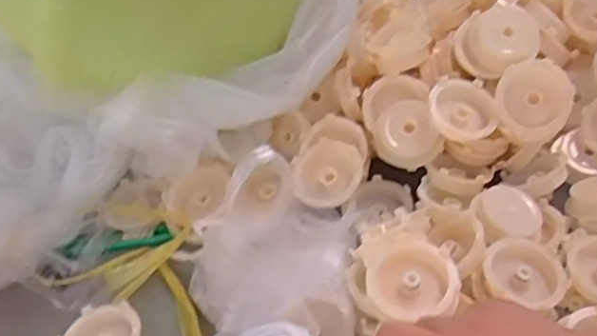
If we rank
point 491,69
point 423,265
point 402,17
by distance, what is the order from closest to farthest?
point 423,265, point 491,69, point 402,17

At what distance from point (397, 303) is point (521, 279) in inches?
3.65

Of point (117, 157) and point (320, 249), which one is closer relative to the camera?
point (320, 249)

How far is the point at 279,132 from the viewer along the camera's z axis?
54.4cm

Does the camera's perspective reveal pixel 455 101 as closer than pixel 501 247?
No

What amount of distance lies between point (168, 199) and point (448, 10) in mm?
305

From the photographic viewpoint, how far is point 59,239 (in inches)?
20.60

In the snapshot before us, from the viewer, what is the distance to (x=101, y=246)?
21.20 inches

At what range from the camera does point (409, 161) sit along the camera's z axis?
47.3 cm

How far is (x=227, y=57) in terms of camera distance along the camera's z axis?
57.4 centimetres

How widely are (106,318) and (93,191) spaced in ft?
0.410

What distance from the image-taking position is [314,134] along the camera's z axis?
499 mm

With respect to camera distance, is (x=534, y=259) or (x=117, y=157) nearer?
(x=534, y=259)

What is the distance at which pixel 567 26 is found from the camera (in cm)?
48.0

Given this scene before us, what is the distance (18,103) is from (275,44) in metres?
0.234

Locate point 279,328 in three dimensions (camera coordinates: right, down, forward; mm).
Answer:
(-11, 110, 402)

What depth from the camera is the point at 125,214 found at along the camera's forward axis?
1.765 ft

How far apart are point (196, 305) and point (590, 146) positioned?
0.345m

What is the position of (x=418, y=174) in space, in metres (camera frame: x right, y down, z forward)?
(0.101, 0.005, 0.480)

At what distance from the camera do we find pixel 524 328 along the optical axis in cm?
26.1

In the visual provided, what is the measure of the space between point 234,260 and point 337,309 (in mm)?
79

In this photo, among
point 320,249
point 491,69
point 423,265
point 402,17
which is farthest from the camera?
point 402,17

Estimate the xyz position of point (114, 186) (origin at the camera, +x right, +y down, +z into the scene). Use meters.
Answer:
(-0.159, 0.017, 0.551)
